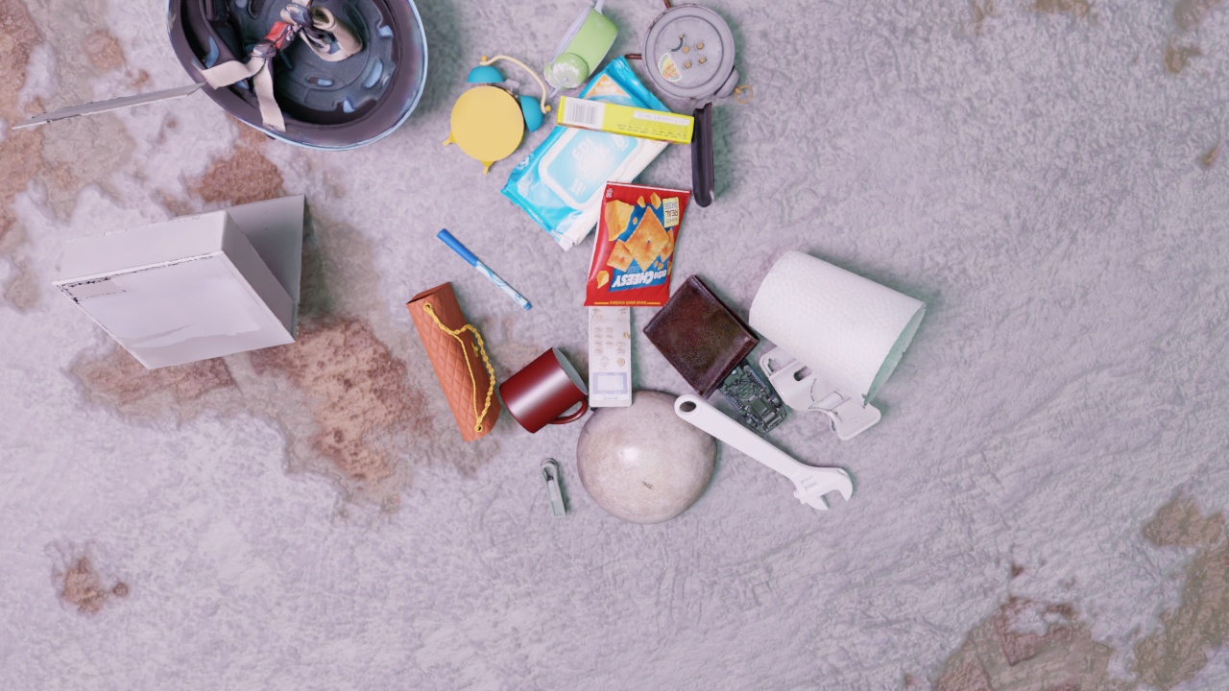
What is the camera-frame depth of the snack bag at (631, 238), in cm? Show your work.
Edges: (648, 186), (626, 306)
Real size parallel to the image plane ≈ 14.3 cm
Size in the image = √((648 − 626)² + (306 − 186)²) = 122 px
Focal length ≈ 880 px
Distance = focal length × real size ÷ size in the image = 880 × 14.3 ÷ 122 = 103.1 cm
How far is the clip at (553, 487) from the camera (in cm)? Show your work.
Edges: (548, 458), (559, 516)
Real size parallel to the image plane ≈ 7.6 cm
Size in the image = √((559 − 548)² + (516 − 458)²) = 59 px
Distance = focal length × real size ÷ size in the image = 880 × 7.6 ÷ 59 = 113.4 cm
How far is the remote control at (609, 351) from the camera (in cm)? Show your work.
Edges: (610, 307), (609, 406)
Real size parallel to the image plane ≈ 12.1 cm
Size in the image = √((610 − 609)² + (406 − 307)²) = 99 px
Distance = focal length × real size ÷ size in the image = 880 × 12.1 ÷ 99 = 107.6 cm
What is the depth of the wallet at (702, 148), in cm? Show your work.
Edges: (701, 107), (703, 207)
Real size parallel to the image plane ≈ 11.5 cm
Size in the image = √((703 − 701)² + (207 − 107)²) = 100 px
Distance = focal length × real size ÷ size in the image = 880 × 11.5 ÷ 100 = 101.2 cm
